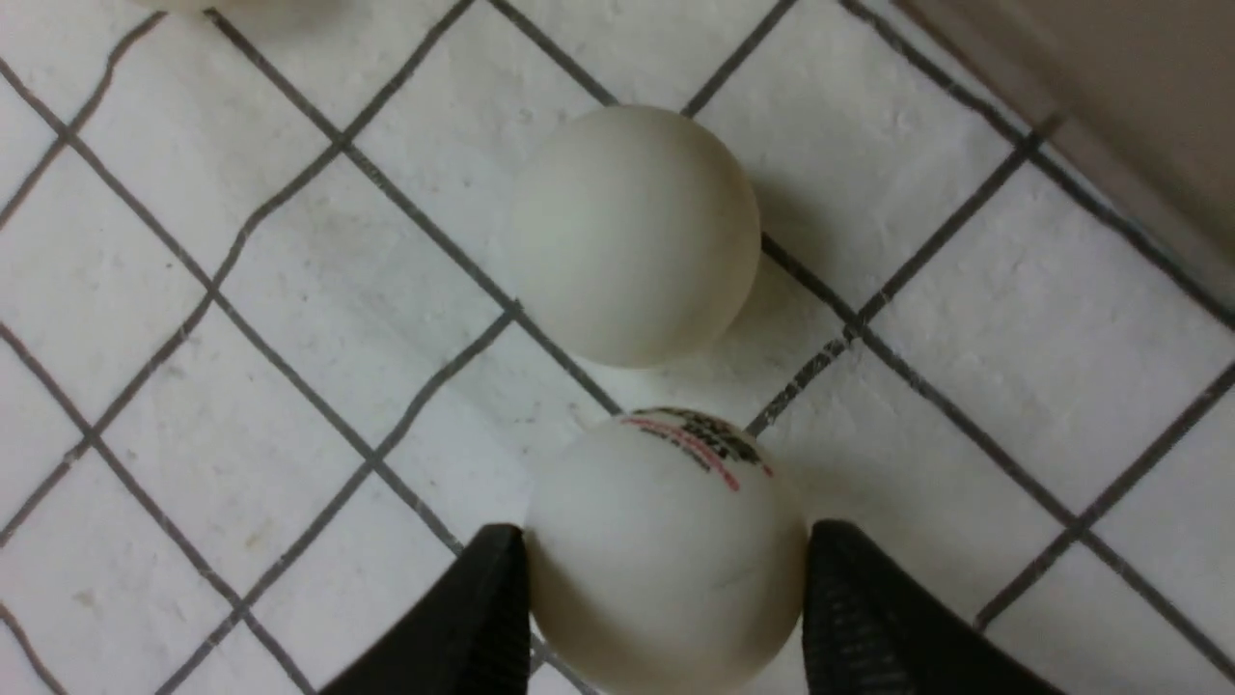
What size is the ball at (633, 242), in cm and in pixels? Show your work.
True size ≈ 3.9 cm
Opposite edges: (633, 106), (633, 366)
Apparent size = 366 - 106 = 260 px
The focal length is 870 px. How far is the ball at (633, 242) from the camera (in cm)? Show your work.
Distance = focal length · true size / apparent size = 870 · 3.9 / 260 = 13.1 cm
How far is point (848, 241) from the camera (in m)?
0.151
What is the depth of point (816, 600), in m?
0.108
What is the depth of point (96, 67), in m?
0.182
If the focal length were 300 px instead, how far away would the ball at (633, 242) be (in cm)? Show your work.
Distance = focal length · true size / apparent size = 300 · 3.9 / 260 = 4.5 cm
